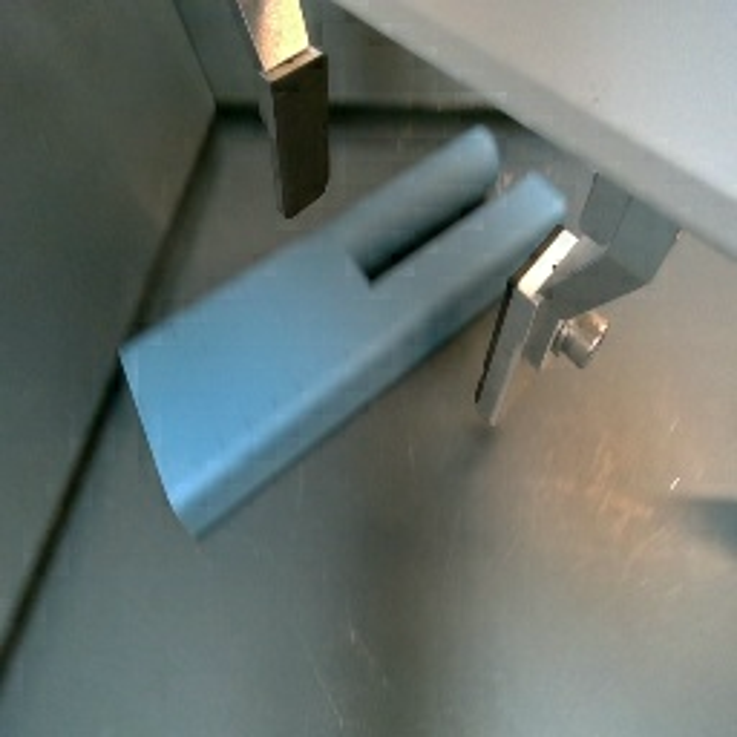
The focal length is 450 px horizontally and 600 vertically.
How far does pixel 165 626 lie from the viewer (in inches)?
4.76

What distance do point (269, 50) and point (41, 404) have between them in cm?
10.6

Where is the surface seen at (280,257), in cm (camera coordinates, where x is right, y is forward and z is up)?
(-2.7, 15.3, 2.9)

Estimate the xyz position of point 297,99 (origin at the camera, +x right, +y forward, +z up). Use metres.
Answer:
(-0.020, 0.147, 0.067)

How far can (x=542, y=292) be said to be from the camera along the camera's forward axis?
0.107 metres

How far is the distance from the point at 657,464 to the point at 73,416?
0.180 meters

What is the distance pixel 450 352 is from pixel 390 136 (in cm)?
10.0

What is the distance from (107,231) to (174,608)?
103mm

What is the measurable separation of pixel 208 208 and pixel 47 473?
0.344 ft

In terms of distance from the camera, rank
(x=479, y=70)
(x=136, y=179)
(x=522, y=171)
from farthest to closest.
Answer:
(x=522, y=171)
(x=136, y=179)
(x=479, y=70)

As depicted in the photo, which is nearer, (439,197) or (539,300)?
(539,300)

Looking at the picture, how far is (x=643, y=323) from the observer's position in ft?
0.526

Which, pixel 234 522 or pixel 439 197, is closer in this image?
pixel 234 522

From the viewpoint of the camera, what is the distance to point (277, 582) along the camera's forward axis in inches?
4.92

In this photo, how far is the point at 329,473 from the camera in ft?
0.457

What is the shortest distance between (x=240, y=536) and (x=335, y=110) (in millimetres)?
159

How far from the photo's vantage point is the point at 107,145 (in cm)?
17.0

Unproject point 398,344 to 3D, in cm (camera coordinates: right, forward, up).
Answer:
(1.2, 14.0, 0.6)

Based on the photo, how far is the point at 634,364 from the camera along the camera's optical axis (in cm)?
15.3

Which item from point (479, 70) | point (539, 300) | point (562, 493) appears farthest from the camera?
point (562, 493)

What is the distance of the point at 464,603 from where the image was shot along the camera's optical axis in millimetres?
121

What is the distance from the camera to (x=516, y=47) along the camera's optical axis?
0.062 metres
